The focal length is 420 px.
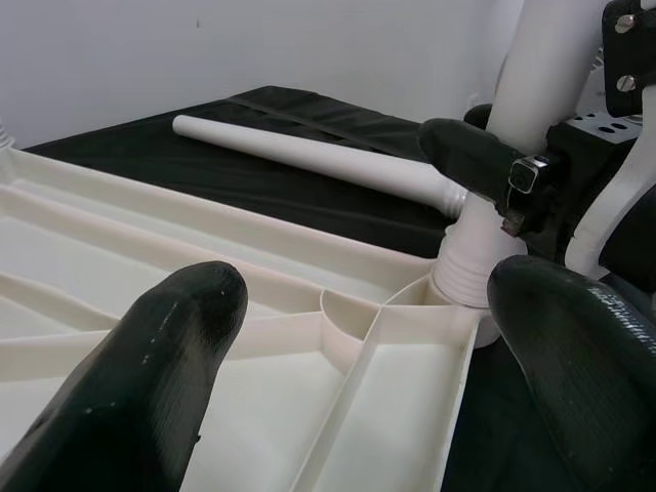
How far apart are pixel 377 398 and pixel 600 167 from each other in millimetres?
151

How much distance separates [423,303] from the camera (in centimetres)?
27.0

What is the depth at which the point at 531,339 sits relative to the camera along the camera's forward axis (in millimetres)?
84

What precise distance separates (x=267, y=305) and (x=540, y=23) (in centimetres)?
21.7

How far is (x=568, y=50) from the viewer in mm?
166

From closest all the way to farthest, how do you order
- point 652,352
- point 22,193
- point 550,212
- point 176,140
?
point 652,352 < point 550,212 < point 22,193 < point 176,140

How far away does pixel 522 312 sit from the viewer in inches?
3.43

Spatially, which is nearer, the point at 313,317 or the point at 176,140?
the point at 313,317

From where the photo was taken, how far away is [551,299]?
7.8 cm

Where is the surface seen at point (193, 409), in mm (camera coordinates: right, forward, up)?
(-24, 72, -29)

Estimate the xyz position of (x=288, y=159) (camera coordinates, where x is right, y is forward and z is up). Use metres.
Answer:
(-0.047, 0.459, 0.096)

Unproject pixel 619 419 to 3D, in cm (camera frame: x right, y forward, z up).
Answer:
(4.3, 6.1, -2.6)

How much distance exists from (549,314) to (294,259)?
0.832ft

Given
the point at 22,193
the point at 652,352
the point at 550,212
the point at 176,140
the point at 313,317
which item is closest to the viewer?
the point at 652,352

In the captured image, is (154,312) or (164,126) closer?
(154,312)

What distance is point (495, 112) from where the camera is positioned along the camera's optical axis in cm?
19.2

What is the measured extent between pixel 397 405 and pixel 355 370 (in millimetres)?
28

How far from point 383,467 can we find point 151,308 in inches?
6.32

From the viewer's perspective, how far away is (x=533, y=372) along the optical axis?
0.271 ft

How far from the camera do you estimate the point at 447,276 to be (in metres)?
0.248

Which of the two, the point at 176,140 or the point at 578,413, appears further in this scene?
the point at 176,140

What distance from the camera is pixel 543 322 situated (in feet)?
0.264

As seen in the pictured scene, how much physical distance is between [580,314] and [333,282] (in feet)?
0.759
